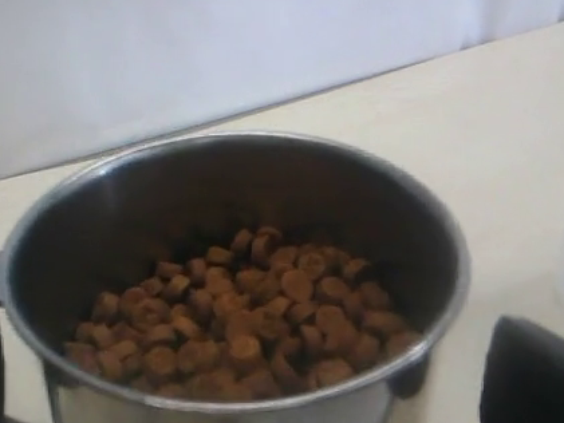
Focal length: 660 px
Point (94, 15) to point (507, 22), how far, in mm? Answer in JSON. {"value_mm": 287}
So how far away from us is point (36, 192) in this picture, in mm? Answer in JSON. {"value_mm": 287}
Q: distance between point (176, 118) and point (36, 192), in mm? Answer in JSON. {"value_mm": 80}
